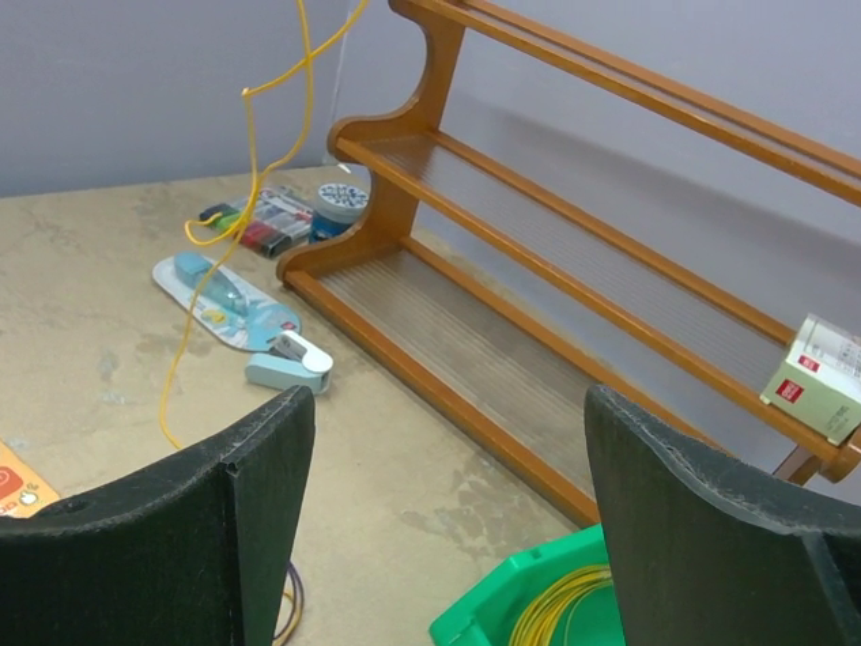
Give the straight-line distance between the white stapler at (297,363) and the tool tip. approx 36.6cm
